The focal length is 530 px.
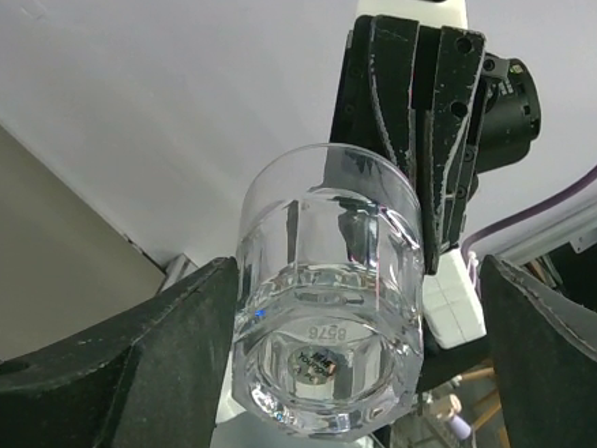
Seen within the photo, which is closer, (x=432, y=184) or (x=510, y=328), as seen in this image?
(x=510, y=328)

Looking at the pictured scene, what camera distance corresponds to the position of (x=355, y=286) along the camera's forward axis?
0.414ft

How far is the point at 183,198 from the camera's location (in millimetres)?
857

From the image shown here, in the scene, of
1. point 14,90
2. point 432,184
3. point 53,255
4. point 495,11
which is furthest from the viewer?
point 14,90

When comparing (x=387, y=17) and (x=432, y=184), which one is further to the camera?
(x=387, y=17)

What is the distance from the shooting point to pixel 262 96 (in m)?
0.743

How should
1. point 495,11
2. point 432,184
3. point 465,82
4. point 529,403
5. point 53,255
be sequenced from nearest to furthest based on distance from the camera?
point 529,403, point 432,184, point 465,82, point 495,11, point 53,255

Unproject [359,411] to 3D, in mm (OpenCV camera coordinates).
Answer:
(15, 47, 134)

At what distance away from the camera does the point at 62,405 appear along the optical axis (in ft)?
0.221

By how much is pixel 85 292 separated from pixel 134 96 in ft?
0.907

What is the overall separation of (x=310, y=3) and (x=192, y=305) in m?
0.624

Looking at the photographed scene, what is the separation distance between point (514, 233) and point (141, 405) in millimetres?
813

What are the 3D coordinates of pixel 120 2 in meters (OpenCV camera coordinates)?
(-0.229, -0.288, 0.699)

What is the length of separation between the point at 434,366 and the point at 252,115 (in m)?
0.423

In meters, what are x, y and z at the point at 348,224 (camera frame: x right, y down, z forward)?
(0.013, 0.000, 0.142)

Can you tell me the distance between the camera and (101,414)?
0.077 m

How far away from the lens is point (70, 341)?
0.307ft

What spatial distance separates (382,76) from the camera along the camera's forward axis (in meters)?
0.228

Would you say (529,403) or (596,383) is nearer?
(596,383)

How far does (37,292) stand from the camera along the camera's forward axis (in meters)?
0.668

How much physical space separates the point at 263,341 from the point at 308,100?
640mm

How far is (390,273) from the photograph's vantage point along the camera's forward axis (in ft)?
0.441

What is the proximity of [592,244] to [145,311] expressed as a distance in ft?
2.991
